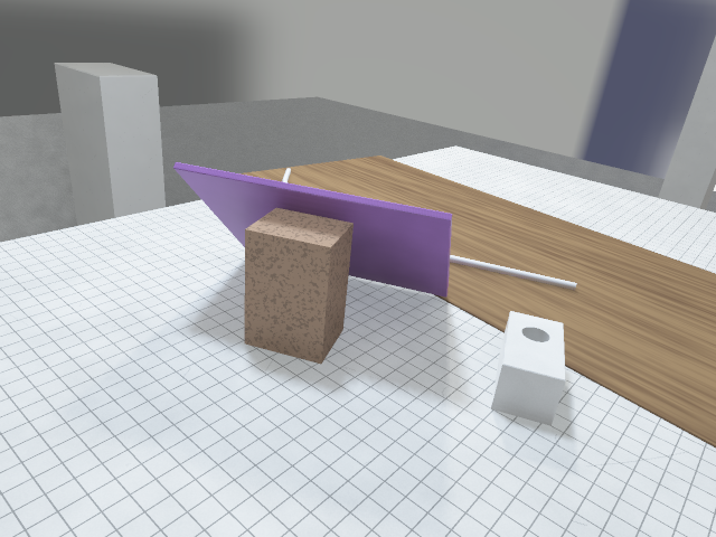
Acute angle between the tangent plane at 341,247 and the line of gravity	0°
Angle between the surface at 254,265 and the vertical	0°
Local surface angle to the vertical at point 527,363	90°
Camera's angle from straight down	64°
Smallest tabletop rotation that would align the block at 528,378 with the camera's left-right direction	72°
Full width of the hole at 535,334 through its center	1.7cm
